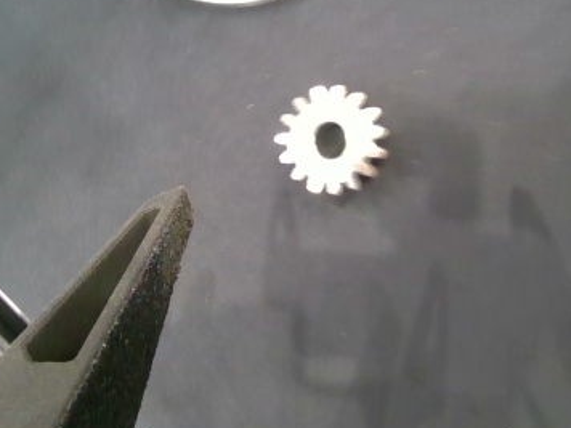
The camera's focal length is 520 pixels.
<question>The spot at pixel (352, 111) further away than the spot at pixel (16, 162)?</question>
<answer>nope</answer>
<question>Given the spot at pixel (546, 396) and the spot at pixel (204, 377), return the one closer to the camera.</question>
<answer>The spot at pixel (546, 396).</answer>
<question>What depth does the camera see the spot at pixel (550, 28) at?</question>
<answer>The depth is 198 millimeters.</answer>
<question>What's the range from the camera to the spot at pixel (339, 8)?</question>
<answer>Roughly 220 millimeters from the viewpoint.</answer>
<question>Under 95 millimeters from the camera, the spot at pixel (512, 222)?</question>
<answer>nope</answer>
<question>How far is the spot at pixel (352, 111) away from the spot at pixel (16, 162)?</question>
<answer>It's about 174 millimeters.</answer>
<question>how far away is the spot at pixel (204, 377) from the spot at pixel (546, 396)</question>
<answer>160 millimeters</answer>
